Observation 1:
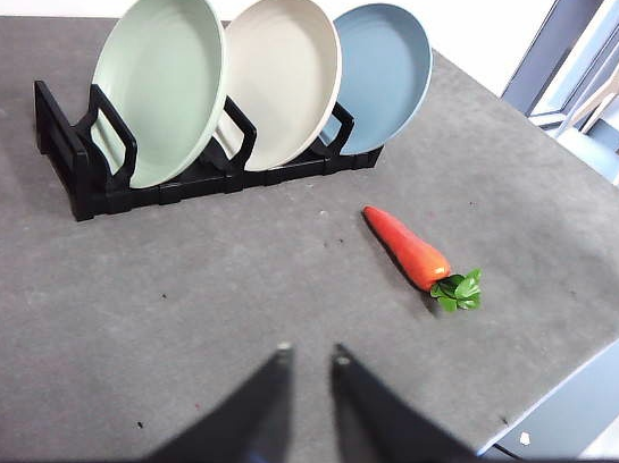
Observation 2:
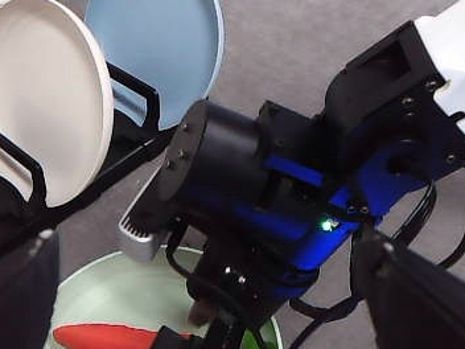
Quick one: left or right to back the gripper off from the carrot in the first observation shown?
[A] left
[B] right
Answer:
A
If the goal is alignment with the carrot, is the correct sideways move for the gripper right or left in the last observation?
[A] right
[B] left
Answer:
B
